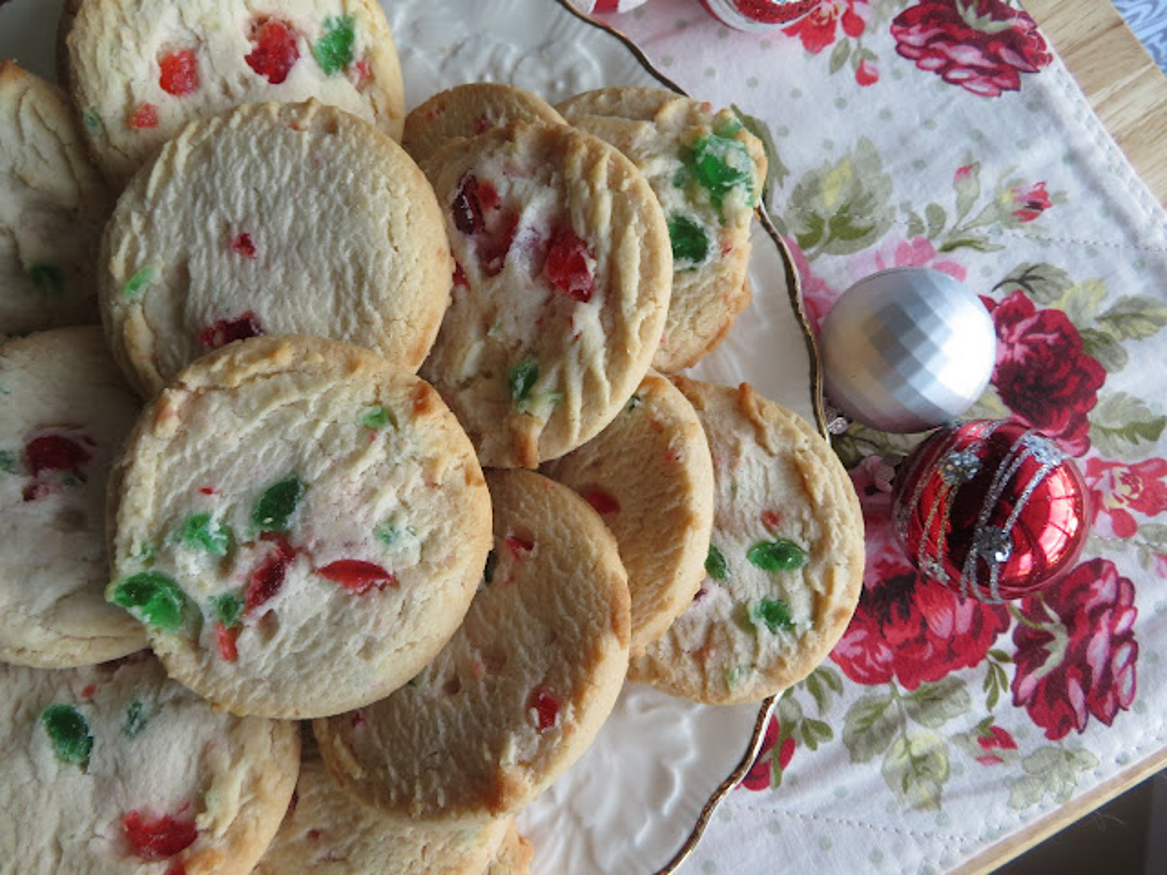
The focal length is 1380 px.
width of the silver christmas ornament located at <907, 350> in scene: 4cm
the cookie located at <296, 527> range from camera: 23cm
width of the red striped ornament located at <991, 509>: 4cm
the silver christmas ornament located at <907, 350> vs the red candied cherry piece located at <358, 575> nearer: the red candied cherry piece
